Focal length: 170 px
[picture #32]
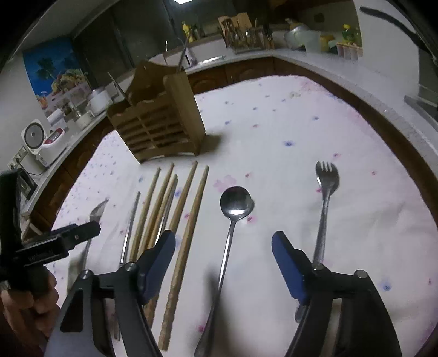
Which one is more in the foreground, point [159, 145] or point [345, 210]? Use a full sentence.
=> Between point [345, 210] and point [159, 145], the nearer to the camera turns out to be point [345, 210].
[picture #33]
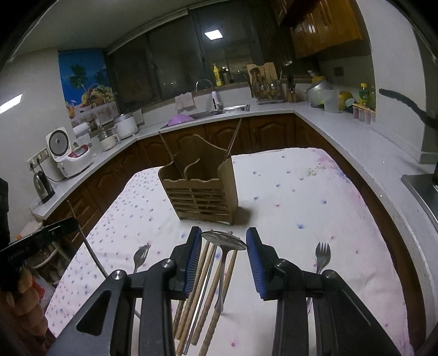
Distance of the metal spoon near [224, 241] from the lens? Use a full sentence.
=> The distance from the camera to the metal spoon near [224, 241] is 5.2 inches.
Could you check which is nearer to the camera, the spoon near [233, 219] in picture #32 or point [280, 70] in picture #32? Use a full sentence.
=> Of the spoon near [233, 219] in picture #32 and point [280, 70] in picture #32, the camera is closer to the spoon near [233, 219] in picture #32.
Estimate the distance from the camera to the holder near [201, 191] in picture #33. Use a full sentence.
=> The camera is separated from the holder near [201, 191] in picture #33 by 13.1 inches.
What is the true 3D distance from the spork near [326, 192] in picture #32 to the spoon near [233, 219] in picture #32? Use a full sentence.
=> The distance separating the spork near [326, 192] in picture #32 and the spoon near [233, 219] in picture #32 is roughly 4.2 inches.
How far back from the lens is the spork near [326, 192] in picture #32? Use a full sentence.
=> The distance from the camera to the spork near [326, 192] in picture #32 comes out to 6.2 inches.
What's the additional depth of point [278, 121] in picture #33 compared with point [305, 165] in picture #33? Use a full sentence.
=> Relative to the camera, point [278, 121] in picture #33 is deeper than point [305, 165] in picture #33 by 26.7 inches.
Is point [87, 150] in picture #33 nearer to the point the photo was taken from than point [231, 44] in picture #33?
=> Yes.
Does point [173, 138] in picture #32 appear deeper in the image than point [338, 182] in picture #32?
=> Yes.
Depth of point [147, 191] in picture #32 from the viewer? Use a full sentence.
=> The scene depth at point [147, 191] in picture #32 is 9.7 inches.
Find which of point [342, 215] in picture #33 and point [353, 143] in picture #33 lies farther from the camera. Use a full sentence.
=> Of point [342, 215] in picture #33 and point [353, 143] in picture #33, the more distant from the viewpoint is point [353, 143] in picture #33.
